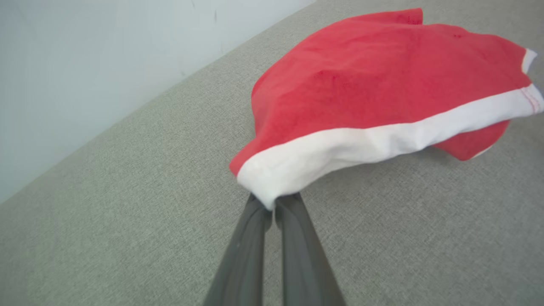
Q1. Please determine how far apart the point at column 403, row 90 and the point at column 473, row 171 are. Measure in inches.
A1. 3.9

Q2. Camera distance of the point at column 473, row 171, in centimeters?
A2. 15.4

